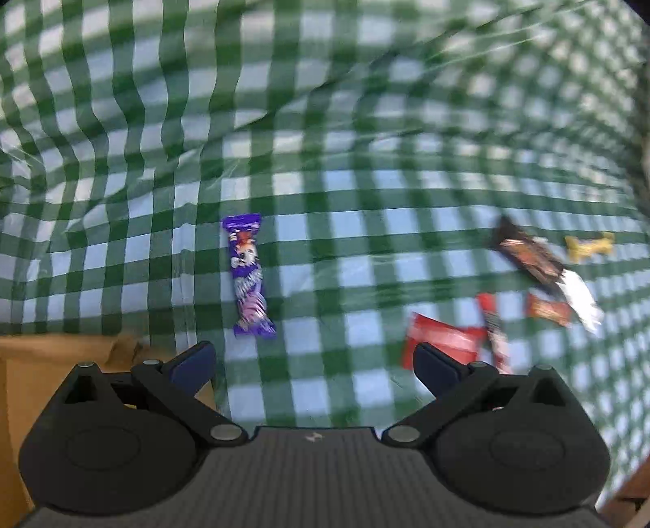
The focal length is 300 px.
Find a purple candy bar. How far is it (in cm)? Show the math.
Pixel: (242, 228)
Edge pixels: (239, 215), (255, 335)
Size in the image = √((255 - 239)² + (335 - 215)²) = 121 px
Actual size ≈ 11.5 cm
Distance from the camera = focal length · actual size / size in the image = 300 · 11.5 / 121 = 28.5 cm
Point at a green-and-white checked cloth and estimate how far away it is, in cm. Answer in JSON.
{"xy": [380, 130], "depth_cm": 33.0}
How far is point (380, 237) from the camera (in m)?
0.312
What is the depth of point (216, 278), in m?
0.288
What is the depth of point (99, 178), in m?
0.305
